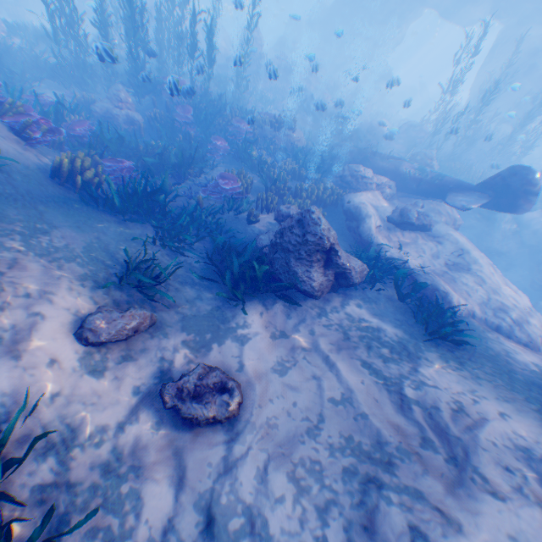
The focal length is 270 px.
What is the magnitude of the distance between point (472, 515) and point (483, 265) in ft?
28.2

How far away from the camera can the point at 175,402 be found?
432 centimetres

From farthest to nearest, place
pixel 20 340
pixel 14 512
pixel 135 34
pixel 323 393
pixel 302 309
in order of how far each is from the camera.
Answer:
pixel 135 34 > pixel 302 309 > pixel 323 393 > pixel 20 340 > pixel 14 512

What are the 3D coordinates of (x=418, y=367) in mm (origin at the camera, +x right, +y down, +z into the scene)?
(2893, 1898, 5305)

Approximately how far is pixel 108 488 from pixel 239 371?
2.43m

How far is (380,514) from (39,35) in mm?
26741

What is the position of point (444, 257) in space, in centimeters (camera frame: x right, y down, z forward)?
(642, -52, 1004)

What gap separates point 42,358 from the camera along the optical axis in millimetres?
3928

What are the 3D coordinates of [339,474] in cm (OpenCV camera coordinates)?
(93, 278, 370)

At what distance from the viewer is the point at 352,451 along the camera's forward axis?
3914 mm

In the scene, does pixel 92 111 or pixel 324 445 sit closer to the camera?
pixel 324 445

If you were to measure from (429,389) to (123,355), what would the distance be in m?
5.44

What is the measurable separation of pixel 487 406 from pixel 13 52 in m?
23.4

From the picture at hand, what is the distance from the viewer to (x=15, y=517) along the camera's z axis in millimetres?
3088

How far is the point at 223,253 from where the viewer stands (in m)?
7.60

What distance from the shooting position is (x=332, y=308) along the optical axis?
698cm

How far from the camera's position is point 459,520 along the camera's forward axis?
3.14 metres

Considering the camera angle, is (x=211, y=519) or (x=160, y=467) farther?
(x=160, y=467)

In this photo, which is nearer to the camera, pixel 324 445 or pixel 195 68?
pixel 324 445

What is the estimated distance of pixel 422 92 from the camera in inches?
1612

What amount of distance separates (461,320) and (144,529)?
7201 mm

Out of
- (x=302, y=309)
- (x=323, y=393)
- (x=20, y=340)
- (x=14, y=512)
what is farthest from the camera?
(x=302, y=309)

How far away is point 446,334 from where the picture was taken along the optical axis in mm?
6328
